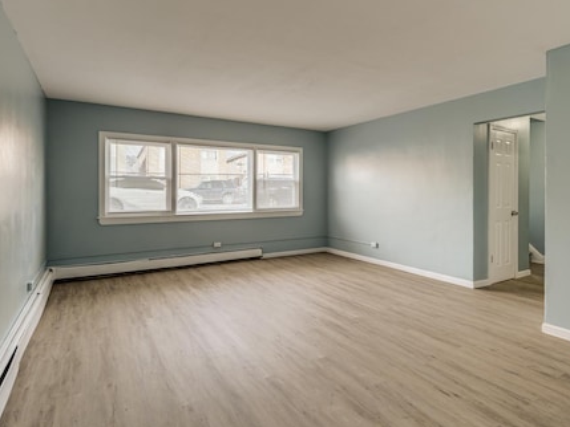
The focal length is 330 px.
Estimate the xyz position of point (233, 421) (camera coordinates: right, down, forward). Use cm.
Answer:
(-28, 115, 196)

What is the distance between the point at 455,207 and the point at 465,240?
47 centimetres

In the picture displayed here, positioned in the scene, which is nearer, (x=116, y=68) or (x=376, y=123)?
(x=116, y=68)

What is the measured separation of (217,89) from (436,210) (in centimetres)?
349

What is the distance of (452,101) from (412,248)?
2.27 metres

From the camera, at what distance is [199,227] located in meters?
5.88

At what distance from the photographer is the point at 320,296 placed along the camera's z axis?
4.14 meters

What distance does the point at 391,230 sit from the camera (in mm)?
5551

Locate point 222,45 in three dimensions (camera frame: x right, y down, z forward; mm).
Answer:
(-542, -1494, 2898)

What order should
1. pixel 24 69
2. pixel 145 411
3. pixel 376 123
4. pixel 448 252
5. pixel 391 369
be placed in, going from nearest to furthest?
pixel 145 411 → pixel 391 369 → pixel 24 69 → pixel 448 252 → pixel 376 123

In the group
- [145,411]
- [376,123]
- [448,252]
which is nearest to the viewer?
[145,411]

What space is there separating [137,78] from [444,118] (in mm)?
4071

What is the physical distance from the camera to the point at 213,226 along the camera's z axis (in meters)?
5.99

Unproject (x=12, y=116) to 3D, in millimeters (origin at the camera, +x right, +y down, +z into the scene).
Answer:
(-2136, -783, 2729)

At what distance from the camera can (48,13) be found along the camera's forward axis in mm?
2455

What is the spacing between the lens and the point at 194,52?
3059mm

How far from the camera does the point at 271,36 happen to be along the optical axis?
2.68m

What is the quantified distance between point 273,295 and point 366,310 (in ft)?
3.91

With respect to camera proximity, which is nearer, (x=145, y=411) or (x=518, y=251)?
(x=145, y=411)

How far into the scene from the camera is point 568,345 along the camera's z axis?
2755mm

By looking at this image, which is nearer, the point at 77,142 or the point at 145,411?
the point at 145,411

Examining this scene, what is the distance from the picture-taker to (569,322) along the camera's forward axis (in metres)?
2.85

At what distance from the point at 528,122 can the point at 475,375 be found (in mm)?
4305
